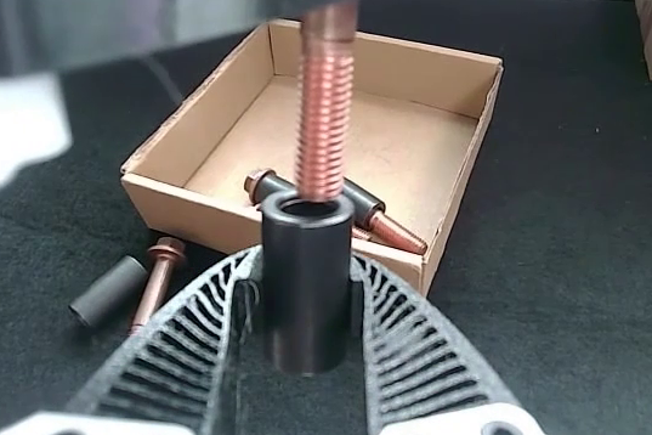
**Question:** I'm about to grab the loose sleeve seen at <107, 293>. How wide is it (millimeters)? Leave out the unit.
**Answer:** 17

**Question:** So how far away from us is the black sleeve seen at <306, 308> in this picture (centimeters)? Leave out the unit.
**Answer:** 11.5

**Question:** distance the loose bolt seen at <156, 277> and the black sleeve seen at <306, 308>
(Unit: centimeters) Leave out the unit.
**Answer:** 17.9

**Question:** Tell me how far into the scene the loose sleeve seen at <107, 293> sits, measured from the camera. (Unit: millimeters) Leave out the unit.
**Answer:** 267

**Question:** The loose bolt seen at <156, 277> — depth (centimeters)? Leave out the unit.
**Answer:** 27.4

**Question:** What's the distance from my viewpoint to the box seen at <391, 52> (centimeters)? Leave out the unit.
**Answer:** 34.1

